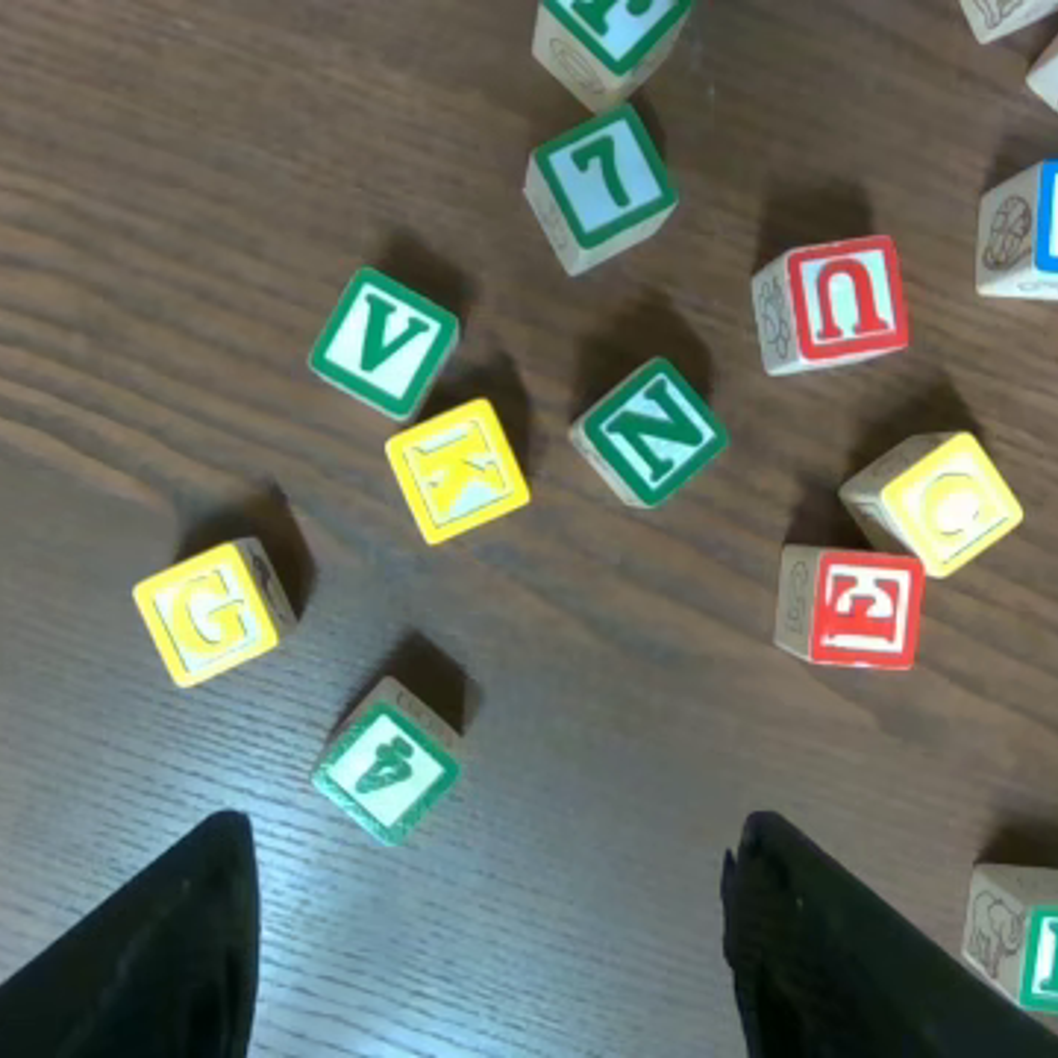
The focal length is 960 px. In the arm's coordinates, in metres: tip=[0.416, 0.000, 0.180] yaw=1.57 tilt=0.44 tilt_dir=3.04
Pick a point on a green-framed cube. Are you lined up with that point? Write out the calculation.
Green-framed cube: at (392, 336)
Where the gripper would land: (449, 636)
Gap right in the image ≈ -0.016 m
Gap up in the image ≈ 0.082 m
Image right, in the arm's axes = (cos(yaw), sin(yaw)) = (cos(1.57), sin(1.57)) = (0.001, 1.000)
Image up, in the arm's axes = (-sin(yaw), cos(yaw)) = (-1.000, 0.001)
Move = gap right × image right + gap up × image up = -0.016 × (0.001, 1.000) + 0.082 × (-1.000, 0.001) = (-0.082, -0.016) m
Target = tip + move = (0.416, 0.000) + (-0.082, -0.016) = (0.334, -0.016) m
Length of the move = √((-0.082)² + (-0.016)²) = 0.084 m
Lined up (within 0.02 m)? 0.084 ≥ 0.02, so no
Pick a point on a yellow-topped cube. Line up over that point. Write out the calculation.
Yellow-topped cube: at (451, 454)
Where the gripper would land: (449, 636)
Gap right in the image ≈ -0.001 m
Gap up in the image ≈ 0.052 m
Image right, in the arm's axes = (cos(yaw), sin(yaw)) = (cos(1.57), sin(1.57)) = (0.001, 1.000)
Image up, in the arm's axes = (-sin(yaw), cos(yaw)) = (-1.000, 0.001)
Move = gap right × image right + gap up × image up = -0.001 × (0.001, 1.000) + 0.052 × (-1.000, 0.001) = (-0.052, -0.001) m
Target = tip + move = (0.416, 0.000) + (-0.052, -0.001) = (0.364, -0.001) m
Length of the move = √((-0.052)² + (-0.001)²) = 0.052 m
Lined up to begin with (within 0.02 m)? 0.052 ≥ 0.02, so no
